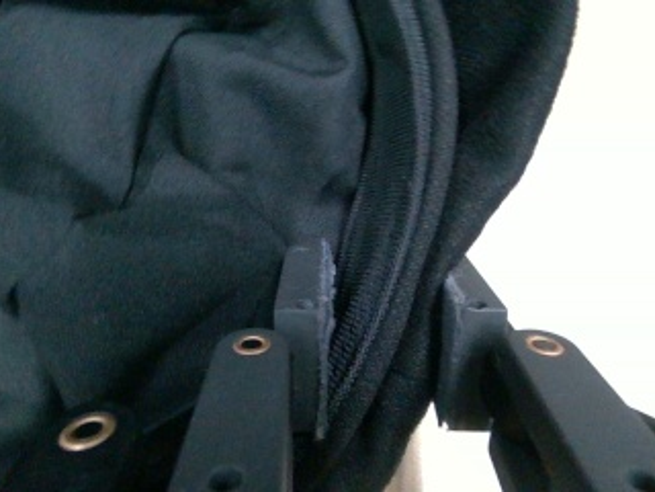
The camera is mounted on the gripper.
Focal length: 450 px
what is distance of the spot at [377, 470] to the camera 8.6cm.
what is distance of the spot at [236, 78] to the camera 9.2cm.
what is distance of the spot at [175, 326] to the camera 9.4cm.
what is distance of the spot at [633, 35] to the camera 13.4cm.
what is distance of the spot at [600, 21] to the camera 13.5cm.
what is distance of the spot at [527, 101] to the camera 7.1cm.
